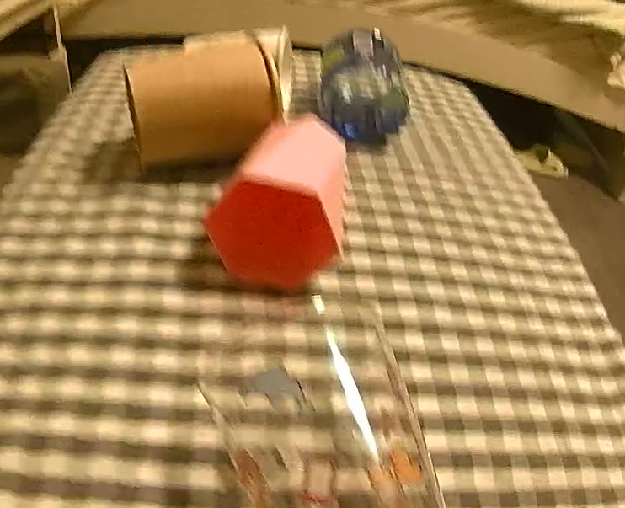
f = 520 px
Measured from the camera, point (471,318) is 0.28 metres away.
Between point (424,36) and point (467,157), the nearer to the camera turns out to be point (467,157).
In this photo, of point (28,2) and point (573,482), the one closer to the camera is point (573,482).
